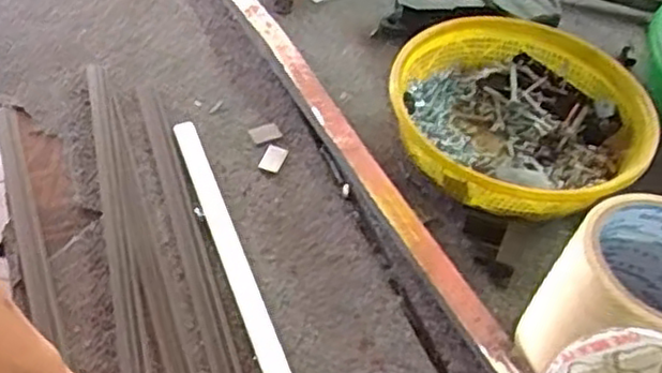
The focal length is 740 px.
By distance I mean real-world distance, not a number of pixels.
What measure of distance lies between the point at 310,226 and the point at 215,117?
5.34 inches

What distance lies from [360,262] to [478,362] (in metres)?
0.102

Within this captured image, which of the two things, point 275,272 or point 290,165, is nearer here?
point 275,272

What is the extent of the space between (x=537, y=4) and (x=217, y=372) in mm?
441

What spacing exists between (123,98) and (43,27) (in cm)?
14.3

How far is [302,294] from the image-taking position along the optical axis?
0.517 m

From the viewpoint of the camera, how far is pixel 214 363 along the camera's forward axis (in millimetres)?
479

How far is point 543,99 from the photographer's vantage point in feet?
2.040

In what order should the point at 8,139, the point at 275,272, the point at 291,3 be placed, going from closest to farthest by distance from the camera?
the point at 275,272 → the point at 8,139 → the point at 291,3

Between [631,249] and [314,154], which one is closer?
[631,249]

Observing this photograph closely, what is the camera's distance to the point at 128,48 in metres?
0.668

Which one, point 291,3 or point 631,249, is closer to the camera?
point 631,249

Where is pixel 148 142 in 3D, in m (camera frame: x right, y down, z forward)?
(-0.150, -0.036, 0.594)

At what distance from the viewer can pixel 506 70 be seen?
2.066 ft

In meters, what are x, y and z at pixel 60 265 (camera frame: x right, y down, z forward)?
(-0.195, 0.057, 0.516)

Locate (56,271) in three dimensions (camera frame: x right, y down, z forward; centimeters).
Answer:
(-19.7, 6.2, 51.2)

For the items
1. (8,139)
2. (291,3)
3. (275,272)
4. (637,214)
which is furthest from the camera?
(291,3)

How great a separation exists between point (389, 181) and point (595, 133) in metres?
0.163

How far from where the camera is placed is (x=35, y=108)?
608 millimetres

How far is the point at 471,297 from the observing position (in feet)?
1.691

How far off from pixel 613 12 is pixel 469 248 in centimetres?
34.9

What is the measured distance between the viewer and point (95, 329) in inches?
19.11

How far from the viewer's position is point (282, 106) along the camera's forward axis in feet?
2.085
